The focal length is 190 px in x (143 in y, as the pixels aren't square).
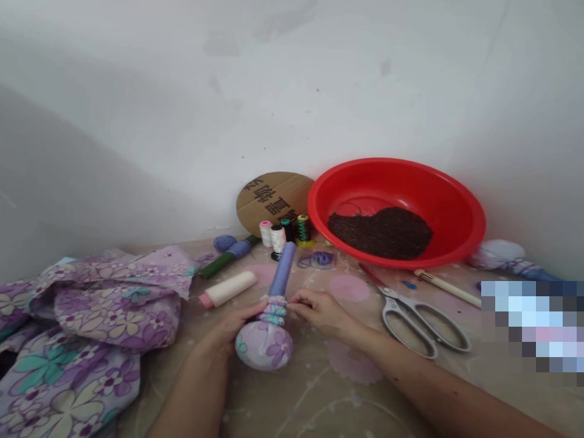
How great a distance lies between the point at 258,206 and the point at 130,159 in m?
1.903

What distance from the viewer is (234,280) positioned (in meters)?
0.405

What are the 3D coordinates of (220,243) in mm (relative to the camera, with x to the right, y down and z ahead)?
(-217, 97, 556)

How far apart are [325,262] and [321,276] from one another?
4.6 centimetres

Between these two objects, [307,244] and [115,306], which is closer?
[115,306]

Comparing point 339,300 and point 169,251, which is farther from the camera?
point 169,251

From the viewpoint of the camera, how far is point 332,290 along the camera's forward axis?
424 mm

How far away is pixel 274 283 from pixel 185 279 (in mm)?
209

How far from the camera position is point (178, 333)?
1.079ft

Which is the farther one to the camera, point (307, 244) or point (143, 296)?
point (307, 244)

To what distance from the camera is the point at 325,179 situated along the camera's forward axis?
0.490 metres

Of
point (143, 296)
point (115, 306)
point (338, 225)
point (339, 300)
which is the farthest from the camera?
point (338, 225)

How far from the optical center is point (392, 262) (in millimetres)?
425

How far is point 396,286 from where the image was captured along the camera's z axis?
0.427 metres

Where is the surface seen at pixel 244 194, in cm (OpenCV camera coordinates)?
(-14.7, -10.0, 56.8)

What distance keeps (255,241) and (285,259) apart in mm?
234

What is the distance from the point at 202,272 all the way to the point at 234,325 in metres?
0.217

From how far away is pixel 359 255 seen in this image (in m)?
0.423

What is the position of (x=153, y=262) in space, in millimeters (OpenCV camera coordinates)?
(-324, 136, 418)

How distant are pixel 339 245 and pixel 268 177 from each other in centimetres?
32.0

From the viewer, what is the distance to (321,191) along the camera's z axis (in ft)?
1.644

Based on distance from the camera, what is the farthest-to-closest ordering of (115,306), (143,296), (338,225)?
(338,225), (143,296), (115,306)

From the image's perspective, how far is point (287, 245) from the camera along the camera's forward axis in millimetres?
442
